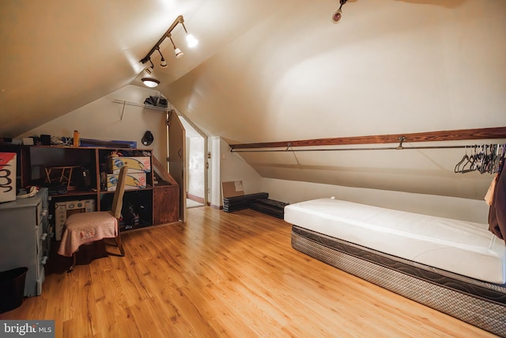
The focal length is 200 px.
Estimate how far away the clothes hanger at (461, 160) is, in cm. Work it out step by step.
Edge pixels: (467, 146), (454, 172)
True size ≈ 29.9 cm
Apparent size = √((467 − 454)² + (172 − 146)²) = 29 px
Depth = focal length × true size ÷ apparent size = 200 × 29.9 ÷ 29 = 206.2 cm
